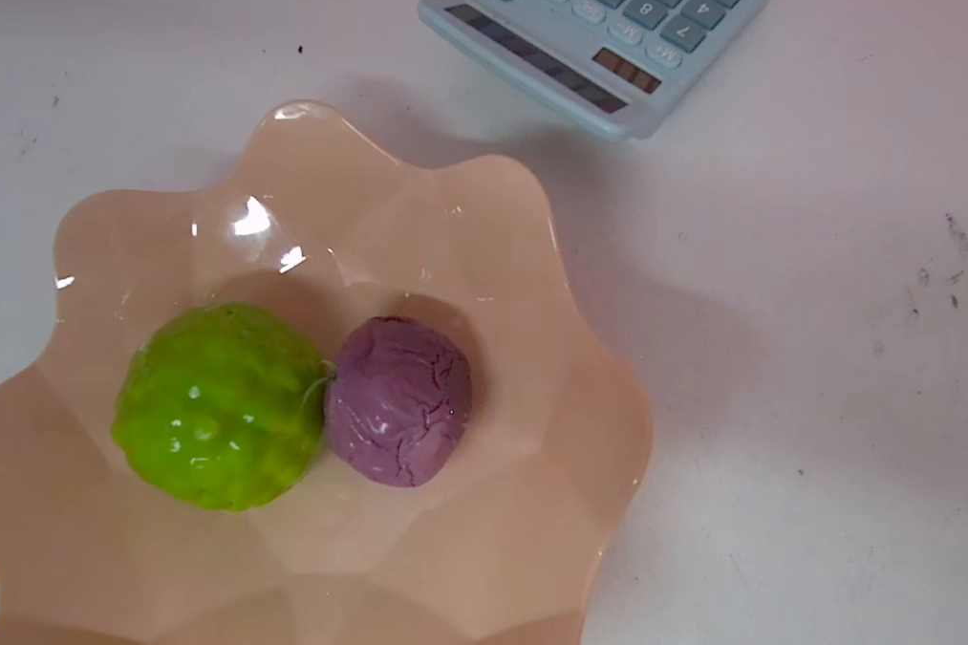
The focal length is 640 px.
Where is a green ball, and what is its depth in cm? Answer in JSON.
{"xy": [219, 412], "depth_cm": 21.6}
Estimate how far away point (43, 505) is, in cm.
25.0
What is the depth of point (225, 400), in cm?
21.7
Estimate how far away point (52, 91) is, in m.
0.369
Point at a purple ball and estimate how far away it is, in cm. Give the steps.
Pixel: (397, 399)
Edges: (332, 380), (466, 424)
Size in the image = sqrt((466 - 332)**2 + (424 - 380)**2) = 141 px
Real size ~ 4.9 cm
Depth = focal length * real size / size in the image = 640 * 4.9 / 141 = 22.2 cm
